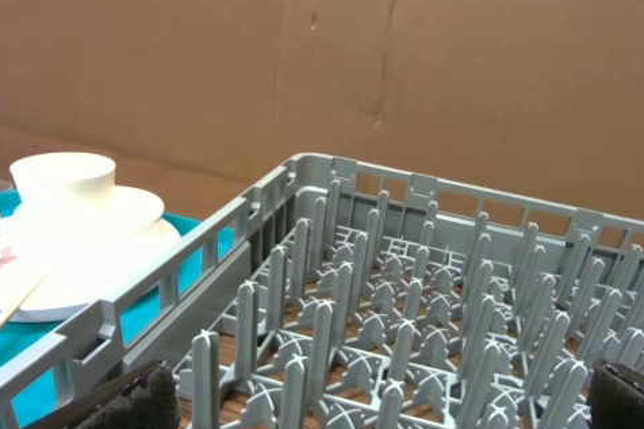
Compute the distance along the gripper's forward axis from the finger tips to the round white plate at (84, 278). (in centimeters)
Answer: 23.2 cm ahead.
Say whether the arm needs to shift left or right to align with the round white plate at (84, 278).
Answer: That's left.
